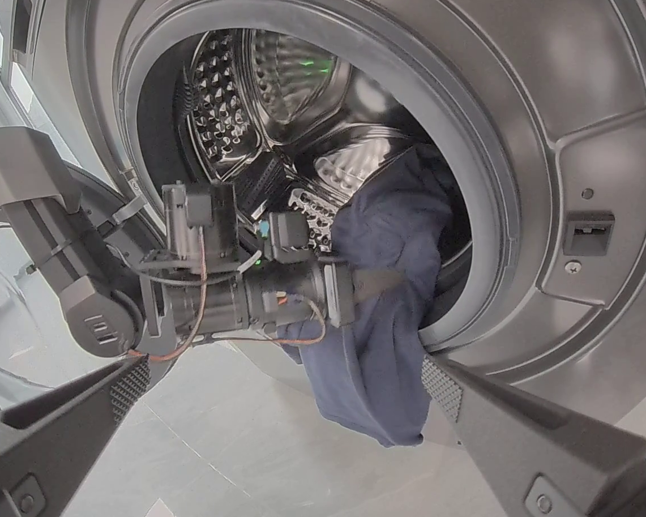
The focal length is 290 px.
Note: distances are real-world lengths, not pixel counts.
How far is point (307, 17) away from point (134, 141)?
0.201 meters

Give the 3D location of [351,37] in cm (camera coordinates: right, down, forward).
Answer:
(1.3, -8.1, 9.0)

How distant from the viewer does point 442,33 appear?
0.081m

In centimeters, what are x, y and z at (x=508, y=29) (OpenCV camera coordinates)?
(6.4, -7.1, 7.1)

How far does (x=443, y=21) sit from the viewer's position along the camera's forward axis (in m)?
0.078

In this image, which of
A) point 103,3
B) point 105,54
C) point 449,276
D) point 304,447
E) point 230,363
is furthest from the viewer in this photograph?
point 230,363

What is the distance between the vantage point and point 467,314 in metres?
0.186

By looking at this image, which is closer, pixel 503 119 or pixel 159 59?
pixel 503 119

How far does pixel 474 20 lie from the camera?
7.3 centimetres

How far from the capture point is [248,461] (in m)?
0.522

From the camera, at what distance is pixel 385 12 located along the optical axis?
0.272 feet

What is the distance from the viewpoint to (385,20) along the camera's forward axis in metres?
0.084

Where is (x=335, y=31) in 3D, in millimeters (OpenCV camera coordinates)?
(7, -84, 90)

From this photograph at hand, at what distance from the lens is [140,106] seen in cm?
17.7

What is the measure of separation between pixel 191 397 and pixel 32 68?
757 mm

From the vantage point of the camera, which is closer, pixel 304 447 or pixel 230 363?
pixel 304 447

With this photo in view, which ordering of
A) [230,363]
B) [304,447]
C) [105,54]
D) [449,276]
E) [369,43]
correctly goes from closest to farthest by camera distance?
[369,43] < [105,54] < [449,276] < [304,447] < [230,363]

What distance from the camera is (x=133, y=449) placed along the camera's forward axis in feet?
1.942

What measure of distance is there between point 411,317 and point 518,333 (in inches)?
3.32

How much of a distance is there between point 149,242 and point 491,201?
33.7cm

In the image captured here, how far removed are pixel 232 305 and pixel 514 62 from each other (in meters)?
0.205

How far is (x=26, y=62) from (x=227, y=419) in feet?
2.434

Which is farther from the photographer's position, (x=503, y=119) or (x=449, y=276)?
(x=449, y=276)
